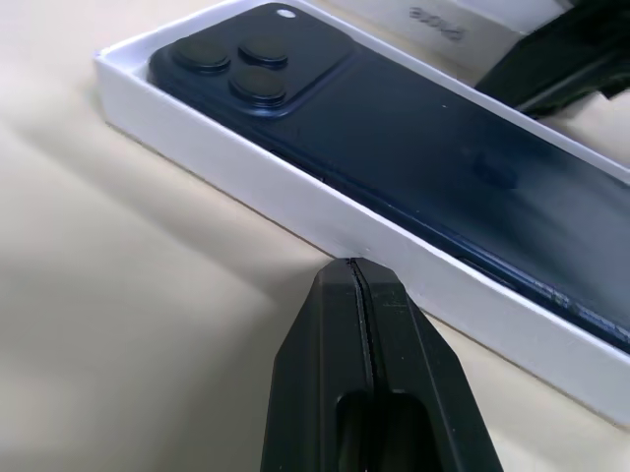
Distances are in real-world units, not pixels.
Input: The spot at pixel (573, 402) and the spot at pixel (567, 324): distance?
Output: A string stretched from the spot at pixel (573, 402) to the spot at pixel (567, 324) would measure 3.0 cm.
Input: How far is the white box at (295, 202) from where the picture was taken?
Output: In camera coordinates, the white box at (295, 202) has a depth of 9.5 cm.
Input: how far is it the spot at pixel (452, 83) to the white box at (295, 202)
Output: The distance separating the spot at pixel (452, 83) and the white box at (295, 202) is roughly 9.0 cm.
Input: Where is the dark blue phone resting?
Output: In an open white box
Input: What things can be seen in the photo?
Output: A dark blue phone, an open white box, another white box part with grey lettering, and black gripper fingers on a pale surface.
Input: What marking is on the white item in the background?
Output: Grey lettering, seen upside down
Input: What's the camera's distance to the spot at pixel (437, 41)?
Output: In camera coordinates, the spot at pixel (437, 41) has a depth of 19.5 cm.
